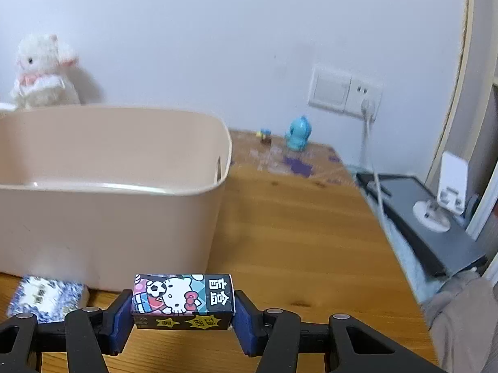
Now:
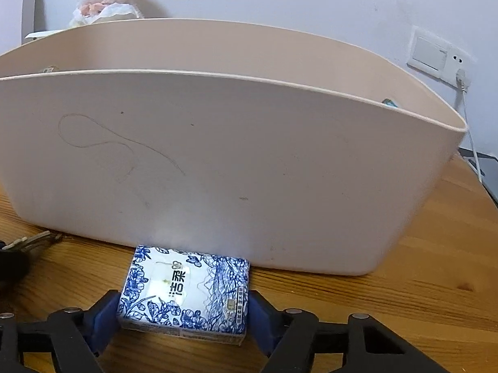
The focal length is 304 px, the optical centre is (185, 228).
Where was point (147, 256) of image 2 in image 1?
[29, 282]
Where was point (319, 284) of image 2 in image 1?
hidden
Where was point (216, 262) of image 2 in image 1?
[66, 286]
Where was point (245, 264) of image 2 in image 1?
[84, 287]
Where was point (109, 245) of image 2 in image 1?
[15, 277]
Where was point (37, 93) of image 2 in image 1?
out of view
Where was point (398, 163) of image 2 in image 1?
[145, 219]
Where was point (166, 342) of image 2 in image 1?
hidden
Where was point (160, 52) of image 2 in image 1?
[60, 132]
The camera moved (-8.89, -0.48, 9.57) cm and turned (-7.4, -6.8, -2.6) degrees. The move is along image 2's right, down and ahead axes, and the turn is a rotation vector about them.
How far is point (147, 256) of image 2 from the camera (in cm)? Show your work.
Same point in image 1: (29, 282)
Lens distortion: too large to triangulate
Depth by eye ~ 16.0 cm
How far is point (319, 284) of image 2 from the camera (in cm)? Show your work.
Same point in image 1: hidden, so can't triangulate
Depth by eye ~ 17.2 cm
